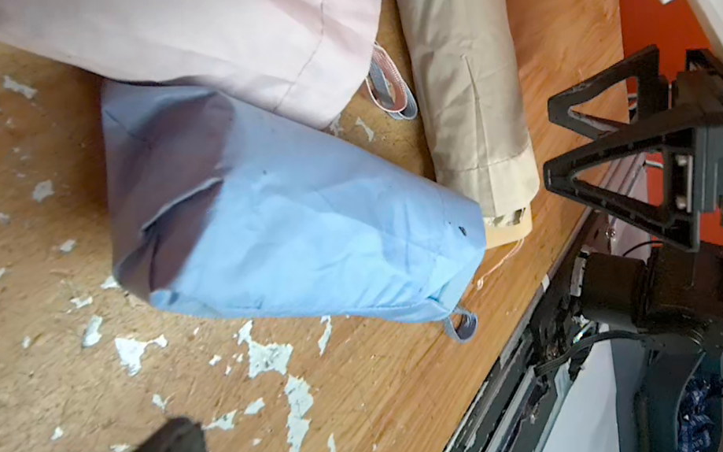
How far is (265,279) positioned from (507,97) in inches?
6.54

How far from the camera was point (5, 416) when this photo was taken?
0.584ft

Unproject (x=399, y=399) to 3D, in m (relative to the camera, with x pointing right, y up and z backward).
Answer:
(0.025, -0.090, -0.317)

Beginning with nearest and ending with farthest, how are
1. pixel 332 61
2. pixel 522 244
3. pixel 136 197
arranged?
pixel 136 197 < pixel 332 61 < pixel 522 244

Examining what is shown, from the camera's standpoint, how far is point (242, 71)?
0.17 meters

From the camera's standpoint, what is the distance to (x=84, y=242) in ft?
0.60

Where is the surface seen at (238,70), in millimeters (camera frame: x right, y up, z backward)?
(-37, 46, -171)

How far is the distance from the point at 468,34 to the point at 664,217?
0.14 m

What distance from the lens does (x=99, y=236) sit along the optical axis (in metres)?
0.19

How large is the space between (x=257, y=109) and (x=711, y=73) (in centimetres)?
24.0

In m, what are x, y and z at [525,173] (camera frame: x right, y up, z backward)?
(0.095, 0.028, -0.292)

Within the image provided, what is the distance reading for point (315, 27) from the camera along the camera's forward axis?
0.593 ft

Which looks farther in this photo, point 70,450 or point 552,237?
point 552,237

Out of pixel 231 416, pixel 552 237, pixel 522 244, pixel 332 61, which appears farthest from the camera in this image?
pixel 552 237

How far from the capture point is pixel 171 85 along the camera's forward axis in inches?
6.52

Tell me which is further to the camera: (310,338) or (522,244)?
(522,244)

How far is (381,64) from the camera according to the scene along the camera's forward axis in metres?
0.25

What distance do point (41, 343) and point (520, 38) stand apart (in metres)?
0.33

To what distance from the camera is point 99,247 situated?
0.19 meters

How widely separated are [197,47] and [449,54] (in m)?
0.14

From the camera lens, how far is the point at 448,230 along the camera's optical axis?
9.40 inches

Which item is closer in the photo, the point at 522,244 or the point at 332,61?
the point at 332,61

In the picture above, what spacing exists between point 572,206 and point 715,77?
0.834 feet
